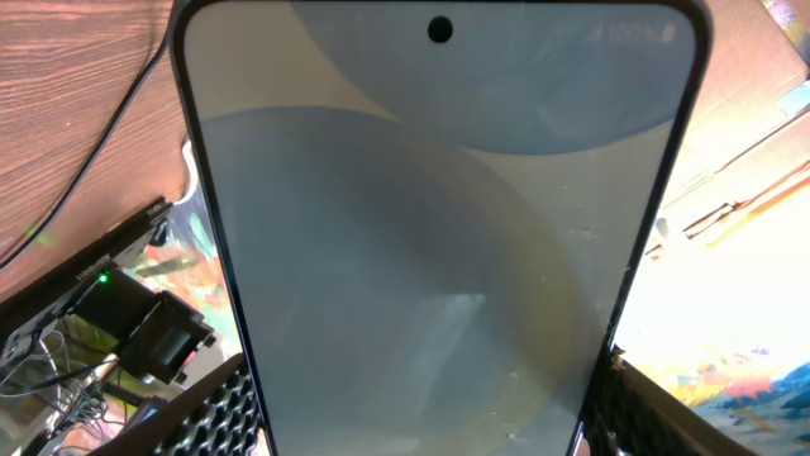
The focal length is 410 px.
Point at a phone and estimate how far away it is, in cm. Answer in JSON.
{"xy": [437, 138], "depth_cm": 6.5}
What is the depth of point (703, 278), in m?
0.967
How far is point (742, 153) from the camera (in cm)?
81.5
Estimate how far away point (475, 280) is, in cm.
7.7
